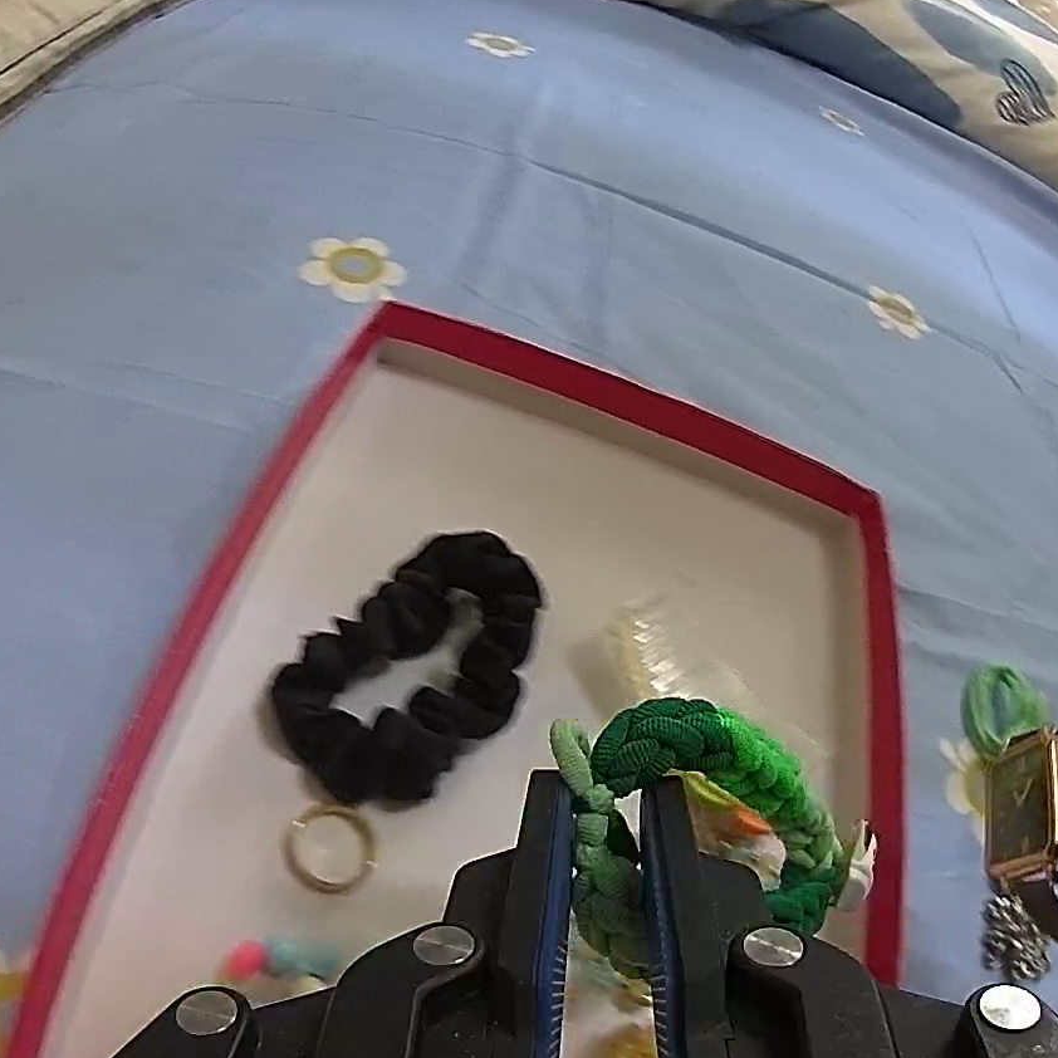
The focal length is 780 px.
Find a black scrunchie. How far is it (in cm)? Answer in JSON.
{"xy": [397, 758], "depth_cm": 18.8}
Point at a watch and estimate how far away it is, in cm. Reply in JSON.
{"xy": [1032, 774], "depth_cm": 16.5}
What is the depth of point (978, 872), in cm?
25.0
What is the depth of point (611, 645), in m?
0.250
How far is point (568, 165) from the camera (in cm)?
39.5
